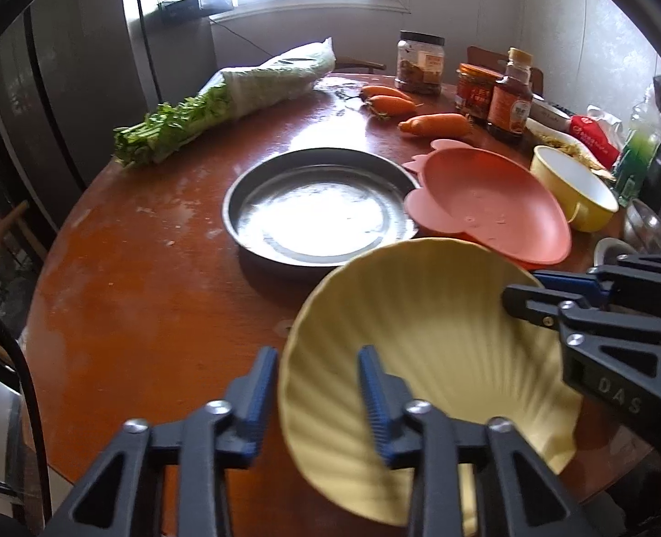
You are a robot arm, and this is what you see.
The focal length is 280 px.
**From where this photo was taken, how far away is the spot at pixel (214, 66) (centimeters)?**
98.7 centimeters

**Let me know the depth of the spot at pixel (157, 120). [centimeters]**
26.4 centimeters

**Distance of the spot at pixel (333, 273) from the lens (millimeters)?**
130 millimeters

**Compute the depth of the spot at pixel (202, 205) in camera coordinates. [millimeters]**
220 millimeters

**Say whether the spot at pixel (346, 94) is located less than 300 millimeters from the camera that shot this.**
no

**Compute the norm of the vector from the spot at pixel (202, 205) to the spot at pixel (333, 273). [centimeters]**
15.4 centimeters

